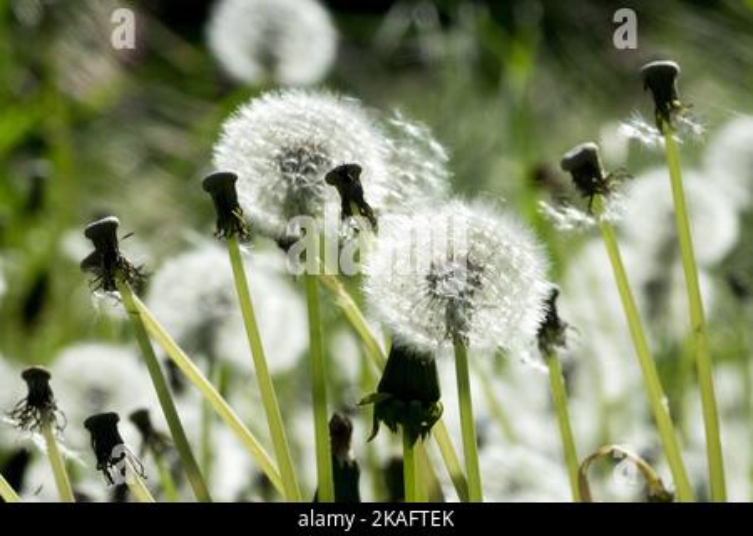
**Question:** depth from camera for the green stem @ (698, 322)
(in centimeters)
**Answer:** ~61.5cm

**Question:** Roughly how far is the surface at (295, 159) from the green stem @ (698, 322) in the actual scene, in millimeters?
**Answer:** ~110mm

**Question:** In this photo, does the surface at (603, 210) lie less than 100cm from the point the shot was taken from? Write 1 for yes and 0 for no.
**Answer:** 1

